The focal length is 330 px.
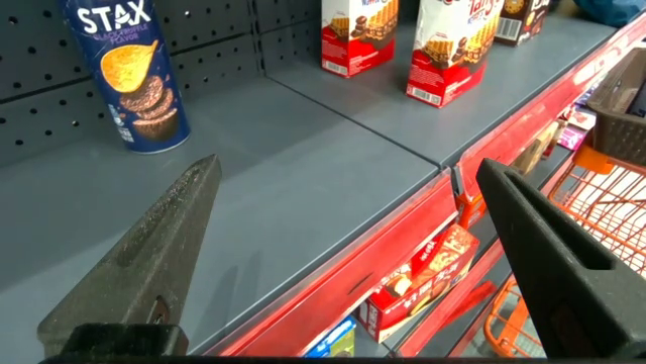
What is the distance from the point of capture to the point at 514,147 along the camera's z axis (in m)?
0.365

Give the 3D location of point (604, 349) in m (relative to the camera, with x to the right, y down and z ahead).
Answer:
(0.057, 0.033, 0.067)

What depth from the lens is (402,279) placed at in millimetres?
528

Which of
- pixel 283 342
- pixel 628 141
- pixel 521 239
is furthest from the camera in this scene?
pixel 628 141

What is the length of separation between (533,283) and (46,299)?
0.967ft

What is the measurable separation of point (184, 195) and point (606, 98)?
663mm

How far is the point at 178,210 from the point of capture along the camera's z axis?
0.300 feet

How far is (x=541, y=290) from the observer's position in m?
0.087

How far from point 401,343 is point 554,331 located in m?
0.560

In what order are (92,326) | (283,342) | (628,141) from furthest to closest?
1. (628,141)
2. (283,342)
3. (92,326)

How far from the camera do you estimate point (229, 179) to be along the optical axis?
0.982ft

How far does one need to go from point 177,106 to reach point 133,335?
0.336m

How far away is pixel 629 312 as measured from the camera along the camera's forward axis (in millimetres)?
65

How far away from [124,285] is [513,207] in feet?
0.349

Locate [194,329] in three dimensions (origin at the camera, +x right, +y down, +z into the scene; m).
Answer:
(-0.081, 0.089, 0.206)

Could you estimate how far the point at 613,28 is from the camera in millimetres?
544

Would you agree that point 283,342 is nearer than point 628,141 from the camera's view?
Yes

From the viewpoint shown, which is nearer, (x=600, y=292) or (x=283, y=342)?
(x=600, y=292)

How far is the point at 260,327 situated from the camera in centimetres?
21.6

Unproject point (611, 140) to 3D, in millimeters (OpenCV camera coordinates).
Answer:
(434, -71, 493)

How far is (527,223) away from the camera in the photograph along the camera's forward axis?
93 millimetres
